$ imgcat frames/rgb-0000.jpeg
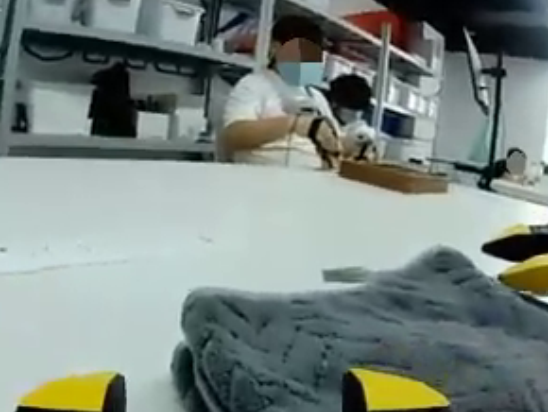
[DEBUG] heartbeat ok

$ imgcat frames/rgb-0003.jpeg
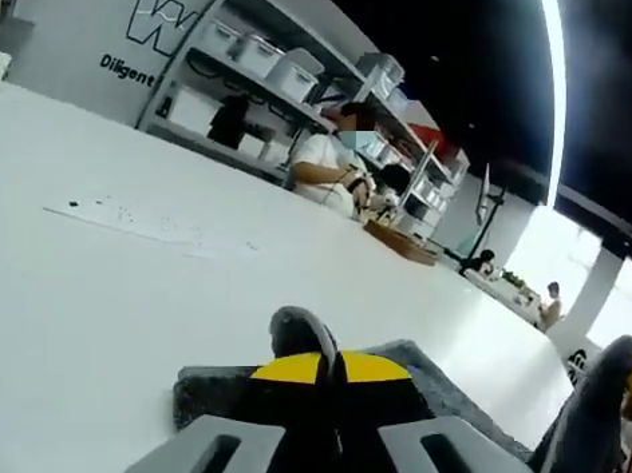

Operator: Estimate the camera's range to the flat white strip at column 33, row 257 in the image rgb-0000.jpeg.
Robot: The camera is 27 centimetres from the flat white strip at column 33, row 257 in the image rgb-0000.jpeg.
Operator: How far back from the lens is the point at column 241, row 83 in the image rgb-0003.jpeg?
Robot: Close to 220 centimetres.
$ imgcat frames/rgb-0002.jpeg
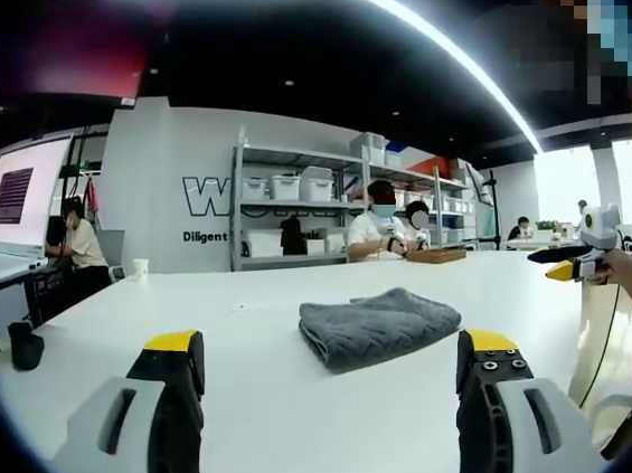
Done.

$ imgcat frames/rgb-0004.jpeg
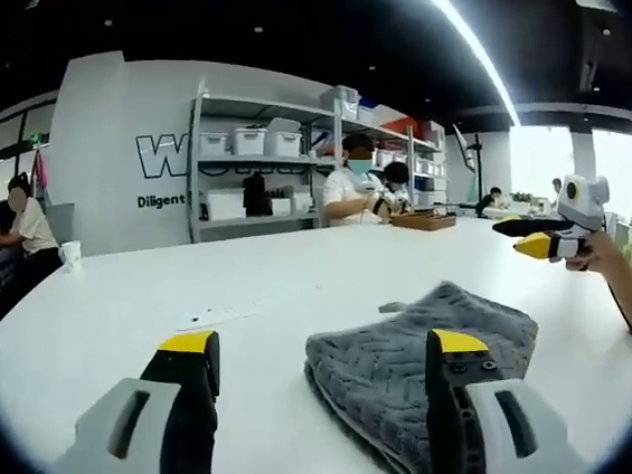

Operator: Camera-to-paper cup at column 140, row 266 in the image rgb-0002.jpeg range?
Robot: Roughly 73 centimetres.
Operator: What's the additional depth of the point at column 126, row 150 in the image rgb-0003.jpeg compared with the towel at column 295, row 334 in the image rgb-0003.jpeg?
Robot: Around 30 centimetres, I think.
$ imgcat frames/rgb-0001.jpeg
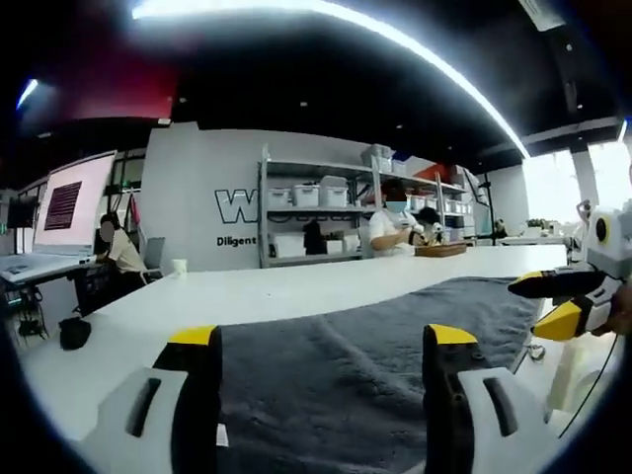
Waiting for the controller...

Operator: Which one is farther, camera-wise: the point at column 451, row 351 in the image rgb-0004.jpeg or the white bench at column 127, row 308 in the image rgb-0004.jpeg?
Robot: Looks like the white bench at column 127, row 308 in the image rgb-0004.jpeg.
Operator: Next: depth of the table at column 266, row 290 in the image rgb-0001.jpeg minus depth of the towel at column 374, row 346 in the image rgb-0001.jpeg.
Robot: 37 centimetres behind.
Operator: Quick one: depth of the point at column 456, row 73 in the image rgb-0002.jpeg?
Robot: Looks like 201 centimetres.
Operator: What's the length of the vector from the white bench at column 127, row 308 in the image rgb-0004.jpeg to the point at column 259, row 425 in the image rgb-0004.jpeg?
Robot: About 32 centimetres, straight-line.
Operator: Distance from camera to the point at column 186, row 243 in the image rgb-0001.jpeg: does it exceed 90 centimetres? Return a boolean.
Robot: True
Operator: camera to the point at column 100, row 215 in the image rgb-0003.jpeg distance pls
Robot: Somewhere near 22 centimetres.
